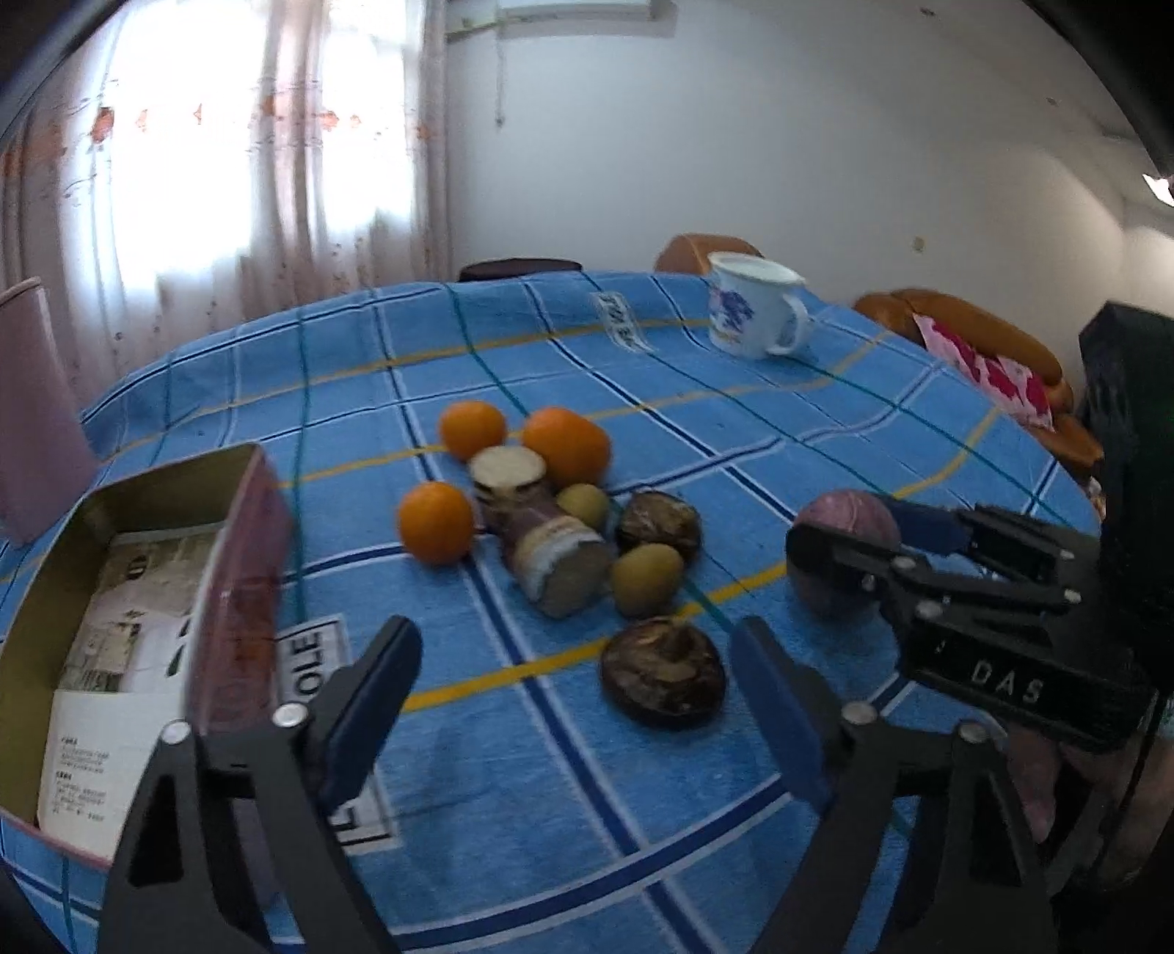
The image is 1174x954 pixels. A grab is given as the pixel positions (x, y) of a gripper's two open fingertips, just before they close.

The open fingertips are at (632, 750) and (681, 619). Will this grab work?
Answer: Yes

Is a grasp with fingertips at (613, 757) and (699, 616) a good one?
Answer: Yes

